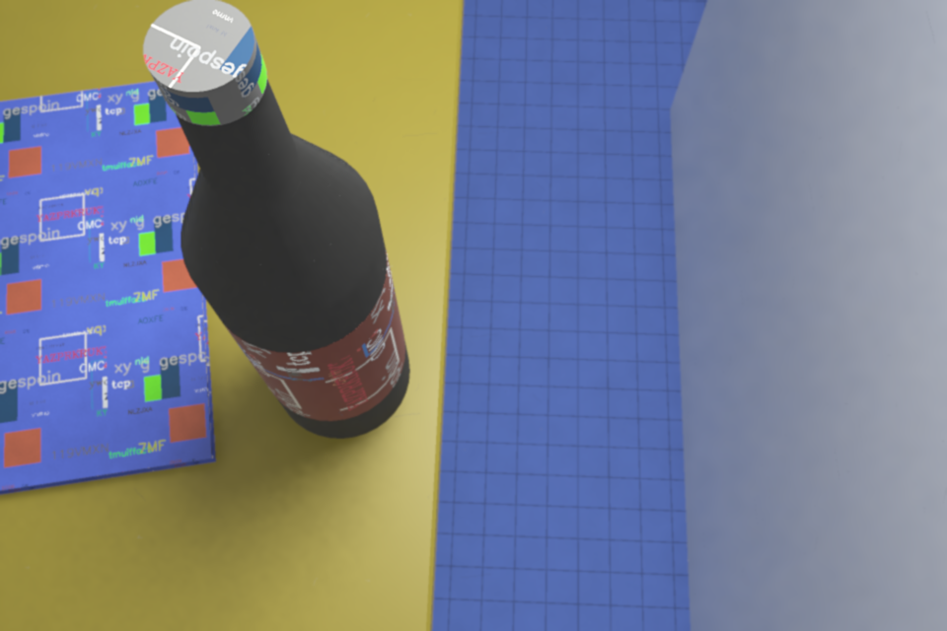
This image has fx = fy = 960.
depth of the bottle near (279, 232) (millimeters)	325
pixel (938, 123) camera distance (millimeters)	670
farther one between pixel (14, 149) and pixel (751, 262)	pixel (751, 262)
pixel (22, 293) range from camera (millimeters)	550
